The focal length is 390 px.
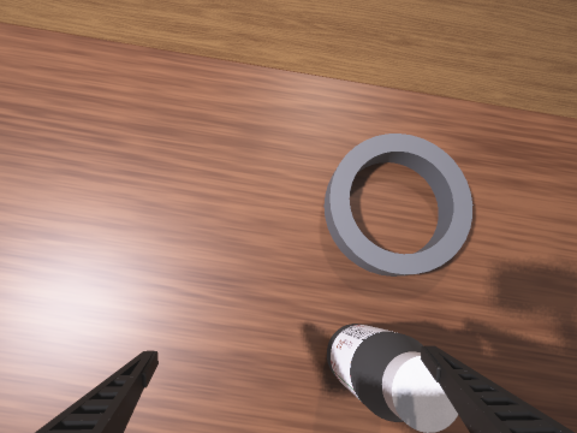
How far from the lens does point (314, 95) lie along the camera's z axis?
0.318m

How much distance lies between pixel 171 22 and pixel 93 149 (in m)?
1.278

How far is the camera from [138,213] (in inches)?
11.28

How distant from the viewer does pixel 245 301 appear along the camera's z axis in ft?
0.918

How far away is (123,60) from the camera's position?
0.311 metres

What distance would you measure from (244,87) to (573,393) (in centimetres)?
33.7

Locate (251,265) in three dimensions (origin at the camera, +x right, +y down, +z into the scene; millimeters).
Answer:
(-27, 36, 285)

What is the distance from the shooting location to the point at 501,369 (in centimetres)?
28.5

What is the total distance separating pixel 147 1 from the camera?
4.516ft

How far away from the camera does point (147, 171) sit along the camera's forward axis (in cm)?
29.4

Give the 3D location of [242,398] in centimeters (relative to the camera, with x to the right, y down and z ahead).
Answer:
(-3.2, 12.5, 26.6)

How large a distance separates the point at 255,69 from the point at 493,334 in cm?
27.6

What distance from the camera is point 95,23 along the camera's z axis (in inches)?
52.84

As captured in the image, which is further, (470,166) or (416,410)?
(470,166)

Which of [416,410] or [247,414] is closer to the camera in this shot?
[416,410]

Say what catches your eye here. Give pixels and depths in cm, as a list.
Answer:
- bottle [390, 377]: 16.8 cm

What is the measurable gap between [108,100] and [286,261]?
0.190m
